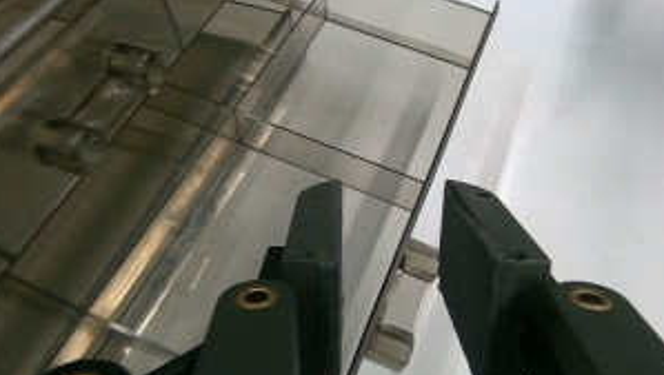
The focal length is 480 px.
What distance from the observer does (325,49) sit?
25.4 centimetres

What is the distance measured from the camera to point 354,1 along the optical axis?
196mm

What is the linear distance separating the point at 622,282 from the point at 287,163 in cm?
14.3

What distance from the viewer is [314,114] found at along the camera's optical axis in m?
0.230

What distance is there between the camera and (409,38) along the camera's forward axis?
7.84 inches

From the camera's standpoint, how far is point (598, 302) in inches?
2.74

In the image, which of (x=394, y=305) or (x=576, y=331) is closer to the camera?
(x=576, y=331)

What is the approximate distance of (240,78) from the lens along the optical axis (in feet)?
0.630

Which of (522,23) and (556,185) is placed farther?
(522,23)

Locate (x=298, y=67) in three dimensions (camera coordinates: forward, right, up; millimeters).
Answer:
(244, -16, 60)

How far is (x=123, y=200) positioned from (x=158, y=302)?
44mm

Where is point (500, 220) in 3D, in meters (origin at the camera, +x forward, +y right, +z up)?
(0.085, 0.030, -0.006)

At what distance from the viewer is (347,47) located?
0.255 metres

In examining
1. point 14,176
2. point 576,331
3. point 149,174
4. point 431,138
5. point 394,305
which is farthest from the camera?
point 431,138

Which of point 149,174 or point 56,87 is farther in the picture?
point 149,174

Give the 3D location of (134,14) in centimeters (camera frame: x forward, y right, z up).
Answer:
(12.2, -4.9, 4.3)

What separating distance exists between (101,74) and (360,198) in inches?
4.52

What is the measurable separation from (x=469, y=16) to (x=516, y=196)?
2.96 inches

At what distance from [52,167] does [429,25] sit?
0.144m

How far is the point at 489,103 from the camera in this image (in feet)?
0.747

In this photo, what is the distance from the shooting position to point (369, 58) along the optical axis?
0.249 m

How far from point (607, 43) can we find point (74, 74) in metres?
0.249

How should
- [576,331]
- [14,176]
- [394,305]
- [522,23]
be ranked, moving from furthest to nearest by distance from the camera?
[522,23], [394,305], [14,176], [576,331]
